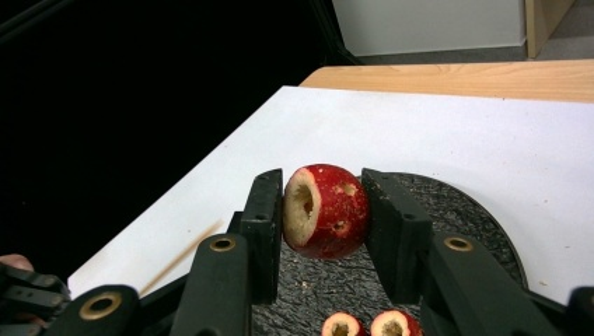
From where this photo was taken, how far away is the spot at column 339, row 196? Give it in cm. 8.6 cm
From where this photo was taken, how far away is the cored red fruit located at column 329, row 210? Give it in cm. 8.4 cm
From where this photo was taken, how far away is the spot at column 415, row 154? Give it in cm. 31.3 cm
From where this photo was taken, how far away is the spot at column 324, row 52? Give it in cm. 100.2 cm
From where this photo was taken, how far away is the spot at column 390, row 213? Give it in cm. 7.8 cm
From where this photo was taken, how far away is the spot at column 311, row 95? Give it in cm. 51.2 cm
